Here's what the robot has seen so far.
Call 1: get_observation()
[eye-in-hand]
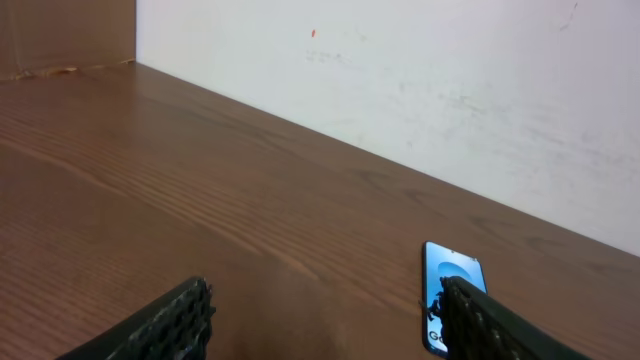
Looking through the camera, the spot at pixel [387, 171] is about 22.5 inches away.
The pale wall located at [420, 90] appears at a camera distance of 21.9 inches.
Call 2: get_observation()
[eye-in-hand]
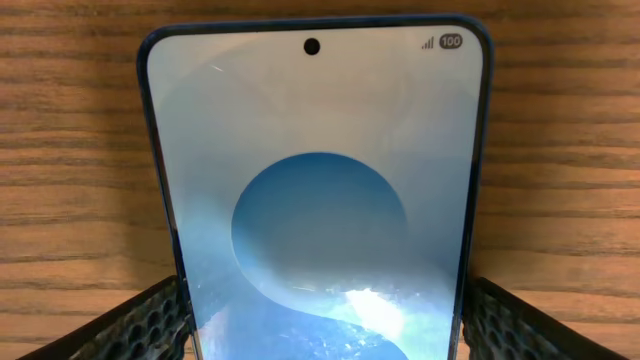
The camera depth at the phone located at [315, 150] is 2.9 inches.
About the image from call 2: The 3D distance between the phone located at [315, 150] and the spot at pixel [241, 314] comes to 2.0 inches.
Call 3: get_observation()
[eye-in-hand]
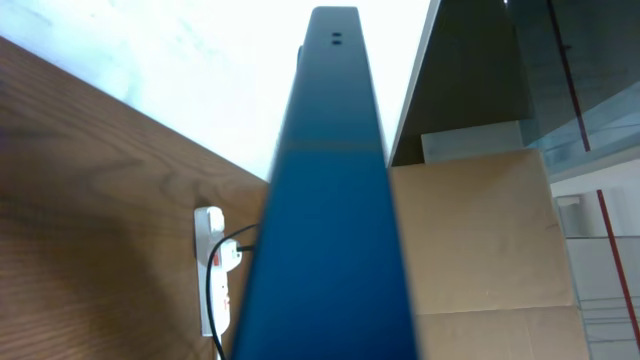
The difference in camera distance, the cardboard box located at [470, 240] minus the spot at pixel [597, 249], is -68.6 inches.
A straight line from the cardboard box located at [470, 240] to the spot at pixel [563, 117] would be 103.7 inches long.
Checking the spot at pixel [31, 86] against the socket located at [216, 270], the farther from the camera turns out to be the socket located at [216, 270].
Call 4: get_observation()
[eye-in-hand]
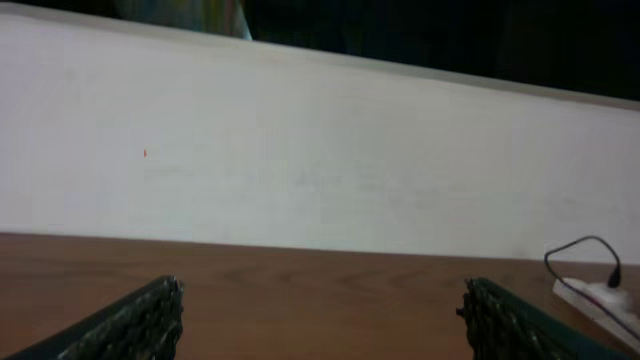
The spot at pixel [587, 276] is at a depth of 28.5 inches.
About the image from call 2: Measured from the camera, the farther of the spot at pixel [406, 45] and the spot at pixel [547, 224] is the spot at pixel [547, 224].
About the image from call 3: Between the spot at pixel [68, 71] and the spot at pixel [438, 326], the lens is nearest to the spot at pixel [68, 71].
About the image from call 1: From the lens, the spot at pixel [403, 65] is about 21.4 inches away.
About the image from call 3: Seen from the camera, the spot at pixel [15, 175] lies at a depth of 10.3 inches.
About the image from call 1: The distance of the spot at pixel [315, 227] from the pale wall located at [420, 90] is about 12.7 inches.
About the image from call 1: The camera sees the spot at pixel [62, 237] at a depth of 10.9 inches.
